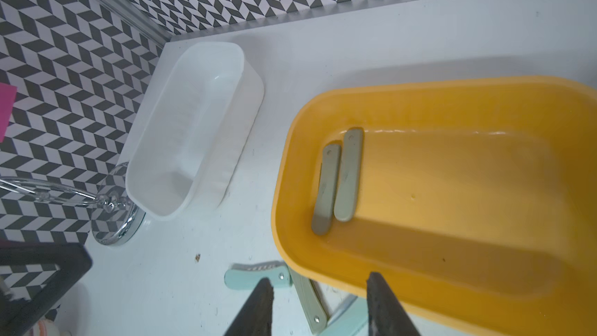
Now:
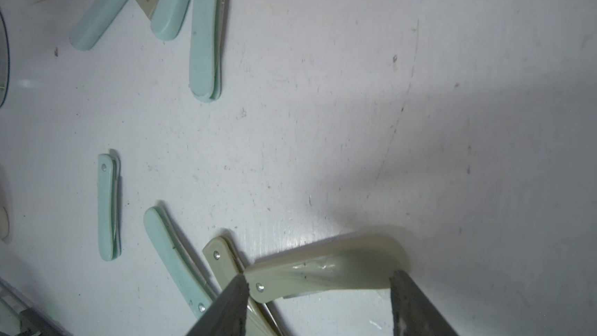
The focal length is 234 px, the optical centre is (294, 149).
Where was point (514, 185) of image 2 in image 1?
out of view
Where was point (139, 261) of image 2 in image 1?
out of view
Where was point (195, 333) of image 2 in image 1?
on the gripper
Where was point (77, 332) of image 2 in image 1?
out of view
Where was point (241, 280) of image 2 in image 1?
on the gripper
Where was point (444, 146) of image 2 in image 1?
out of view
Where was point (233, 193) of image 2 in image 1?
out of view
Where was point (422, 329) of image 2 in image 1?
on the gripper
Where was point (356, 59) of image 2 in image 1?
out of view
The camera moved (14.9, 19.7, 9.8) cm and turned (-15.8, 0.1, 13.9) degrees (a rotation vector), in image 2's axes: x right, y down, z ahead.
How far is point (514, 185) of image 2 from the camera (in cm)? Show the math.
Match in image 1: out of view, so can't triangulate
Depth ≈ 8.7 cm
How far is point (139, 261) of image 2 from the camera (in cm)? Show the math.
Match in image 1: out of view, so can't triangulate
Depth ≈ 20.4 cm
